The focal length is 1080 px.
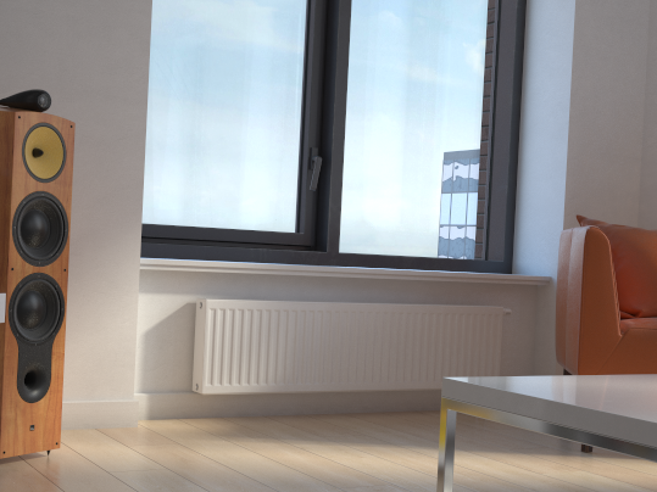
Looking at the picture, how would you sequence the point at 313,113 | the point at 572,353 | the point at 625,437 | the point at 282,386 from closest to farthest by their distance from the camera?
the point at 625,437 → the point at 572,353 → the point at 282,386 → the point at 313,113

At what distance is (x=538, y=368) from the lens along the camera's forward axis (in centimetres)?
490

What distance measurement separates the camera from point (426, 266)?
15.9 ft

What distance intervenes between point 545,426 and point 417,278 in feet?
9.50

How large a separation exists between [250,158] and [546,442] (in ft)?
5.54

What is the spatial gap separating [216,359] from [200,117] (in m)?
1.04

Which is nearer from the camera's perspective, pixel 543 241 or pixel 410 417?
pixel 410 417

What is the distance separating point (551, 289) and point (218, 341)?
1632mm

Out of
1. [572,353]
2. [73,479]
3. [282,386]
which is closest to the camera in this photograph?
[73,479]

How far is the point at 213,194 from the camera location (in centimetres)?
449

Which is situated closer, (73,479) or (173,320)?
(73,479)

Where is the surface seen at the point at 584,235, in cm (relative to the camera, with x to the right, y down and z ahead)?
(89, -4, 376)

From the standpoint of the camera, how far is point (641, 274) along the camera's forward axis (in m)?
4.06

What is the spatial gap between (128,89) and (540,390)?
8.06 feet

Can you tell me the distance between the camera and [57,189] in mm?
3201

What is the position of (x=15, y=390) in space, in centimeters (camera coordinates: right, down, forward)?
(-89, 41, 308)

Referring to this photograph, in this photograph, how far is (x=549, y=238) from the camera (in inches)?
192

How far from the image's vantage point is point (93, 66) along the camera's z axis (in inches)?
148

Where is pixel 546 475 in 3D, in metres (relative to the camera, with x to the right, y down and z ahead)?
(0.67, 0.71, 3.32)

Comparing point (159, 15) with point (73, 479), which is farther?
point (159, 15)

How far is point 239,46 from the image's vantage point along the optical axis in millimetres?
4531

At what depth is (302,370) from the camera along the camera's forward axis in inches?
166

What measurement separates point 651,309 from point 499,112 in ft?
4.98
